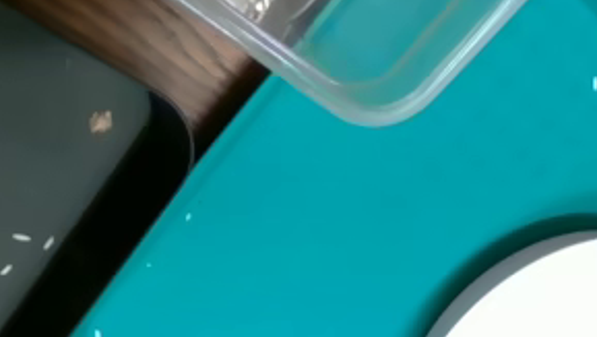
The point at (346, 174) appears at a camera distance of 30.1 centimetres.
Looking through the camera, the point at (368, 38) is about 27.1 centimetres away.
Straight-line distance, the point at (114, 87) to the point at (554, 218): 23.3 centimetres.
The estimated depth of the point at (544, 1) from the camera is 29.1 centimetres.
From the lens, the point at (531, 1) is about 28.9 centimetres away.
